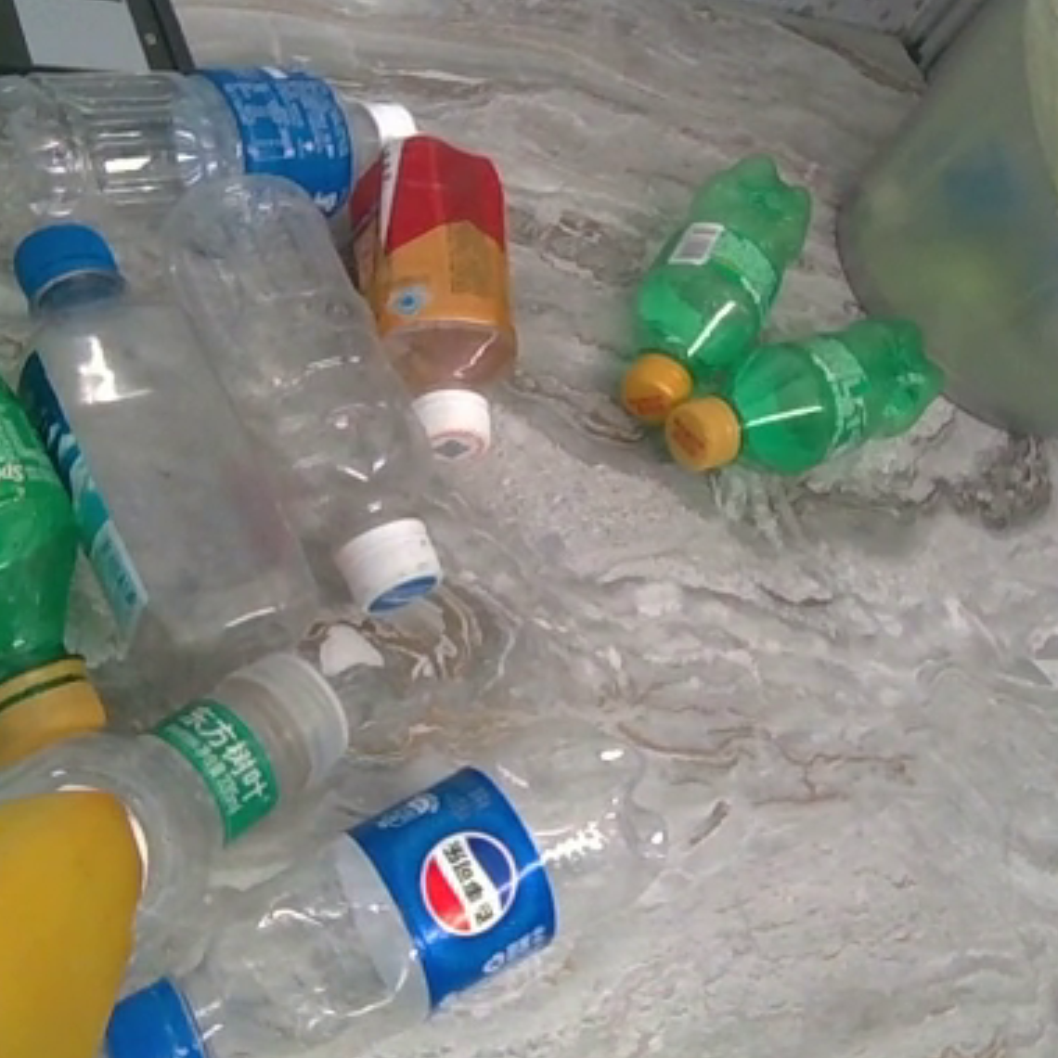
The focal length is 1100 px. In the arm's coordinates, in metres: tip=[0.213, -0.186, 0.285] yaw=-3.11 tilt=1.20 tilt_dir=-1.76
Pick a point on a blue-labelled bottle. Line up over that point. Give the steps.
Blue-labelled bottle: at (413, 897)
Spot straight below the gripper: below the image
Error right in the image: about 0.040 m
Error up in the image: about 0.059 m
Image right, in the arm's axes = (cos(yaw), sin(yaw)) = (cos(-3.11), sin(-3.11)) = (-1.000, -0.032)
Image up, in the arm's axes = (-sin(yaw), cos(yaw)) = (0.032, -1.000)
Move = error right * image right + error up * image up = 0.040 * (-1.000, -0.032) + 0.059 * (0.032, -1.000) = (-0.038, -0.060) m
New position = tip + move = (0.213, -0.186) + (-0.038, -0.060) = (0.175, -0.246) m
Length of the move = sqrt((-0.038)^2 + (-0.060)^2) = 0.071 m
Lined up before the move (within 0.02 m)? 0.071 >= 0.02, so no
